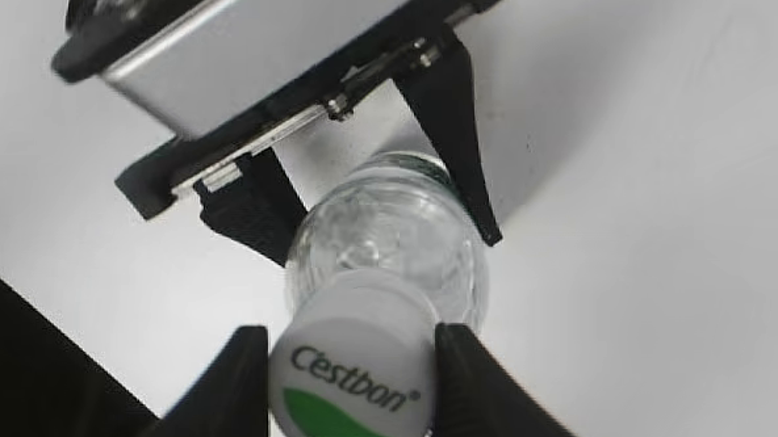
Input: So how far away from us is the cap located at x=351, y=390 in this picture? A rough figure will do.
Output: Approximately 104 mm.
